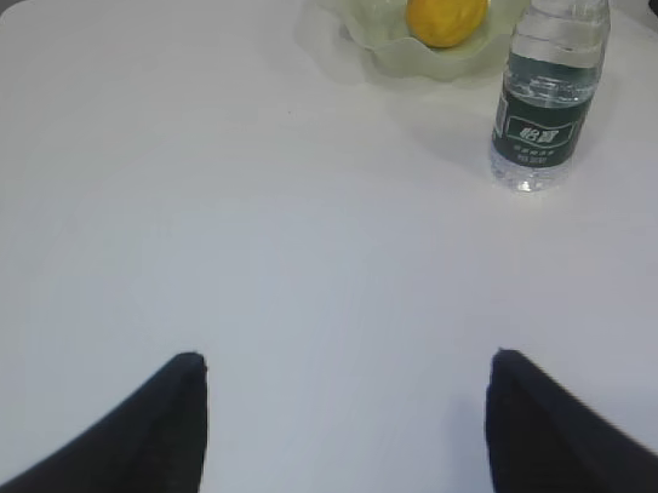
- Compute the depth of pixel column 490, row 185 in camera coordinates. Give it in cm.
- 45 cm
- What distance is pixel column 445, row 39 from the camera at? Give it in cm.
- 54 cm
- How far from the camera would you say pixel column 15, row 367 is? Give it in cm.
- 38 cm
